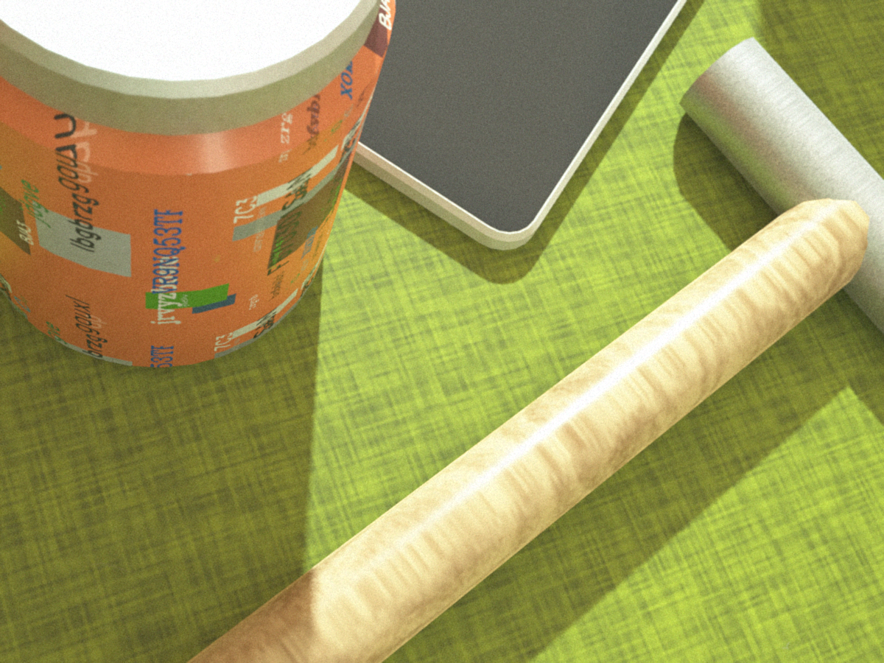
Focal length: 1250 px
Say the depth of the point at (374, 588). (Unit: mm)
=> 260 mm
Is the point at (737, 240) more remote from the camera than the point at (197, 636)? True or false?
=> true
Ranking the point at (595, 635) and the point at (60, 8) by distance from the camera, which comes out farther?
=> the point at (595, 635)
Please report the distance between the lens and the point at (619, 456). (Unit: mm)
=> 290 mm
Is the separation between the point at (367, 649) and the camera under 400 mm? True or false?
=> true
